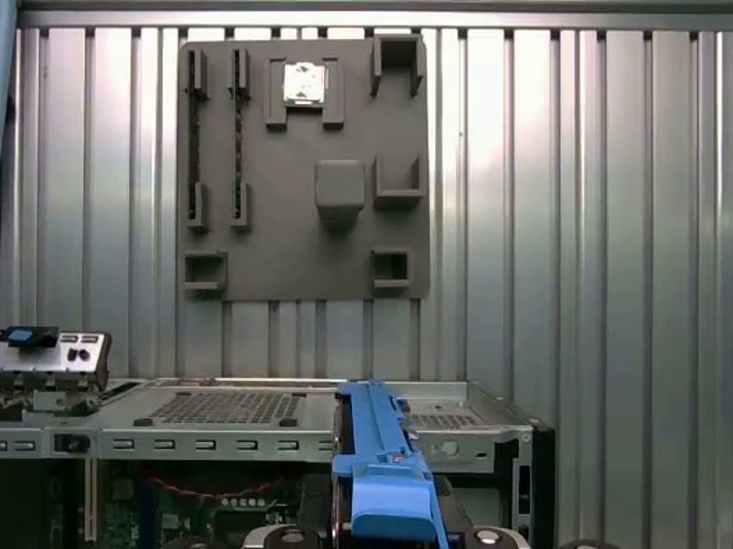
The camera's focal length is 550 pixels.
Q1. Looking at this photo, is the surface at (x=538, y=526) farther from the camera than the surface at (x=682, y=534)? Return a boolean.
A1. false

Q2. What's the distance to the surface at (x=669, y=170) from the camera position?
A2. About 48.3 centimetres from the camera.

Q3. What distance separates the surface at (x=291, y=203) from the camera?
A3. Roughly 45.6 centimetres.

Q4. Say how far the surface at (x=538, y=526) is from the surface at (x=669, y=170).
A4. Roughly 33.7 centimetres.

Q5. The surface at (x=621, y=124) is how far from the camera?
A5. About 48.2 centimetres.

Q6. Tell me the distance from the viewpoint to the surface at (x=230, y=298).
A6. About 45.2 centimetres.

